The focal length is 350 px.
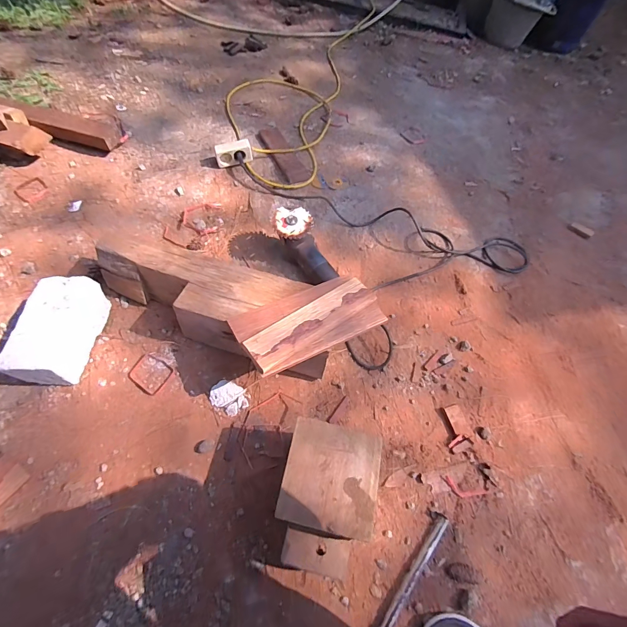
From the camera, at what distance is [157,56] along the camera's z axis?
1435 mm

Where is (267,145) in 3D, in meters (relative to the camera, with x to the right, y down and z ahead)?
(-0.153, -0.556, 1.136)

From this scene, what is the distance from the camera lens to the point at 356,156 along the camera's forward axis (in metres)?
1.131

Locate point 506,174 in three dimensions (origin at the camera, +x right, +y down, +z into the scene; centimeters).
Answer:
(65.7, -47.7, 120.5)

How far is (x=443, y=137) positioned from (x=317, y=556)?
4.334 ft

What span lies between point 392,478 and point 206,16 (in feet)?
7.103

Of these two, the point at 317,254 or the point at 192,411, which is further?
the point at 317,254

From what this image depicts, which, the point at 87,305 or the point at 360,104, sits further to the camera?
the point at 360,104

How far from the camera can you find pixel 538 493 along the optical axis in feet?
2.291

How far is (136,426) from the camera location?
0.661m

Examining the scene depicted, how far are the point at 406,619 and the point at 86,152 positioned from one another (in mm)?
1389

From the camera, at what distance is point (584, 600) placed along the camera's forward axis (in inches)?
24.30

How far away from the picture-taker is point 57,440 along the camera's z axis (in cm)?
62.9

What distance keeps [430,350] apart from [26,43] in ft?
6.489

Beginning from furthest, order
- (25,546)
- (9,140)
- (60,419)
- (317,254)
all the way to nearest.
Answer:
(9,140), (317,254), (60,419), (25,546)

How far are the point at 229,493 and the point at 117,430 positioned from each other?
0.240 metres

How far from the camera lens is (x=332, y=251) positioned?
0.916 meters

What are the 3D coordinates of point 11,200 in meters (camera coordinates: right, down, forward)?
(-0.828, -0.309, 0.924)

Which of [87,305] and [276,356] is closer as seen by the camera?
[276,356]

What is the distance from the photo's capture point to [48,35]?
1438 mm

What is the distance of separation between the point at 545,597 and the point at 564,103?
1842mm

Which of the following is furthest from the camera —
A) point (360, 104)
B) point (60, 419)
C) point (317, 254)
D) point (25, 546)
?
point (360, 104)

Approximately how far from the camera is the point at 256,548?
1.958 feet
